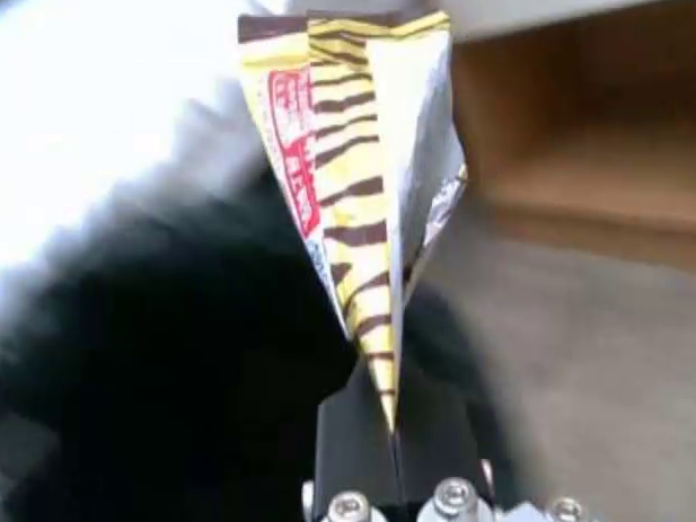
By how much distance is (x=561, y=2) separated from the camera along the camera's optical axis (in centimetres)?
63.9

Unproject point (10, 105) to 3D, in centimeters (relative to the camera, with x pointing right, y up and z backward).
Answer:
(-35.9, 12.4, -59.0)

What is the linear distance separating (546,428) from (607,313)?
0.548ft

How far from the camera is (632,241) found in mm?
741

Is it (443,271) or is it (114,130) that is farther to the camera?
(443,271)

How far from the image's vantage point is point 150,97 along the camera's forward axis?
2.112 feet

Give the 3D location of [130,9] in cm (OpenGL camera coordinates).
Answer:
(-25.6, 22.2, -65.5)

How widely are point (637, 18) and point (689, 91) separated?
119mm

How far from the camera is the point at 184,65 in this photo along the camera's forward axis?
0.660m

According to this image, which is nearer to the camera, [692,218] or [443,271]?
[692,218]

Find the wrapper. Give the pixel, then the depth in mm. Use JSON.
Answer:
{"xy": [362, 186], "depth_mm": 106}

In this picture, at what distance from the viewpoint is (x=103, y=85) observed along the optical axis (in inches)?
24.74

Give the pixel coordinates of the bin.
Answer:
(182, 390)

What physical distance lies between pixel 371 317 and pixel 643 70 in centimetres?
97.0

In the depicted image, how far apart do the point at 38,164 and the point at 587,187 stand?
0.730m

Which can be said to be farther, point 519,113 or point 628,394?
point 519,113

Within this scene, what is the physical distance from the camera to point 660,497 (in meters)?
0.527

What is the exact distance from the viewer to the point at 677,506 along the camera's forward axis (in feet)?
1.682

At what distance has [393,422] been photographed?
9.9 cm
